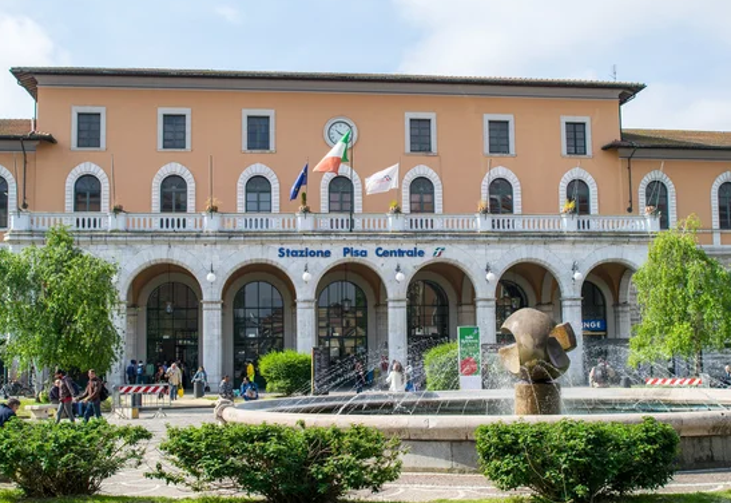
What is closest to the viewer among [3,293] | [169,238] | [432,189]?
[3,293]

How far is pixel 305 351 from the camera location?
33736 millimetres

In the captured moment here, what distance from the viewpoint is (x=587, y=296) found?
39.9 meters

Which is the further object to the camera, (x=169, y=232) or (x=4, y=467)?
(x=169, y=232)

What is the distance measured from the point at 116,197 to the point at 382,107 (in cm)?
1250

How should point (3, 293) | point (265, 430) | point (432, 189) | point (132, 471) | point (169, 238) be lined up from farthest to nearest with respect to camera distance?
point (432, 189), point (169, 238), point (3, 293), point (132, 471), point (265, 430)

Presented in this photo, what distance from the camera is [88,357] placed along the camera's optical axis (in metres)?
27.6

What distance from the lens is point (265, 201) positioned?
39394mm

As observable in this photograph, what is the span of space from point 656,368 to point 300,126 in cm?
1849

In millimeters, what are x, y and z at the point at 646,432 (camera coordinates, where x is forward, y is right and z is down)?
(9765, 3132, 2021)

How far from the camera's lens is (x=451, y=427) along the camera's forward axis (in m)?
11.9

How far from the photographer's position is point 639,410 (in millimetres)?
17888

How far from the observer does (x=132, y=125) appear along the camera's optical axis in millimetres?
39058

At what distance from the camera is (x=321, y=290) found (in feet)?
128

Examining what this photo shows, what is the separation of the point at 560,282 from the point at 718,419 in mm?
23272

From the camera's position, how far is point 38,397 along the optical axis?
98.7 feet

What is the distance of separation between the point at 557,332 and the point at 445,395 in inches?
252

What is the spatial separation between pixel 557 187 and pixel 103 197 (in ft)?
67.2

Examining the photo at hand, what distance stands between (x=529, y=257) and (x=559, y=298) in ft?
16.6

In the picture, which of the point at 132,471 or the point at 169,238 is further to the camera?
the point at 169,238

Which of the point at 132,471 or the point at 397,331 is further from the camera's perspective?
the point at 397,331

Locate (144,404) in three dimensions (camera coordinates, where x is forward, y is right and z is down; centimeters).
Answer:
(2991, -747, 519)

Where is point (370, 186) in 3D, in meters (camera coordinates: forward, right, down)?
(33.76, 0.21, -2.49)
